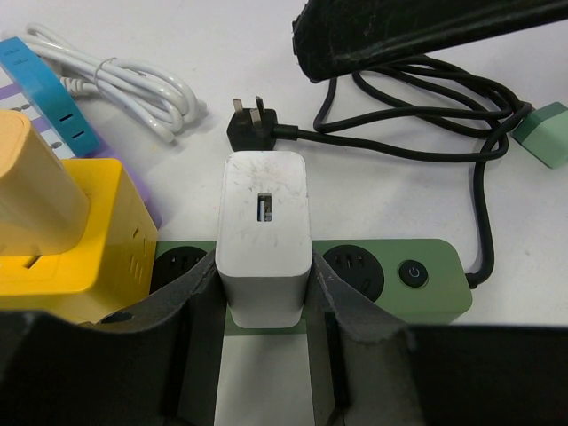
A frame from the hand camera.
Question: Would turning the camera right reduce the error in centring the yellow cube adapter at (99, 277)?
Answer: No

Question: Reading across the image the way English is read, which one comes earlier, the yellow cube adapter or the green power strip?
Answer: The yellow cube adapter

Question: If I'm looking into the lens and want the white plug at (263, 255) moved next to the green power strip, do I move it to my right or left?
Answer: Left

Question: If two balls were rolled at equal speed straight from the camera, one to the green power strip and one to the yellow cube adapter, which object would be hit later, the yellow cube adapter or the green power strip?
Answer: The green power strip

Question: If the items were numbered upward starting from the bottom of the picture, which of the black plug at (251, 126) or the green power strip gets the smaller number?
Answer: The green power strip

